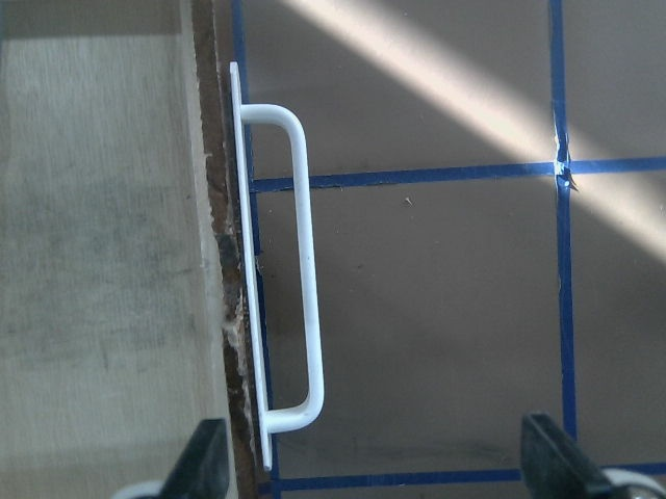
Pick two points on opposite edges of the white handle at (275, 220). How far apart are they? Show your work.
True span: about 16.2 cm
Edge pixels: (267, 104), (291, 429)
Span in the image = sqrt((291 - 267)^2 + (429 - 104)^2) = 326 px
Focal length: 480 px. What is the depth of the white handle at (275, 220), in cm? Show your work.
Distance = focal length * true span / span in the image = 480 * 16.2 / 326 = 23.9 cm
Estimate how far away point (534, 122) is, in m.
0.360
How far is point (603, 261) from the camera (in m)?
0.368
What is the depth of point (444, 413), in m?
0.380
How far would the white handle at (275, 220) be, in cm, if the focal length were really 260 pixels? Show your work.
Distance = focal length * true span / span in the image = 260 * 16.2 / 326 = 12.9 cm
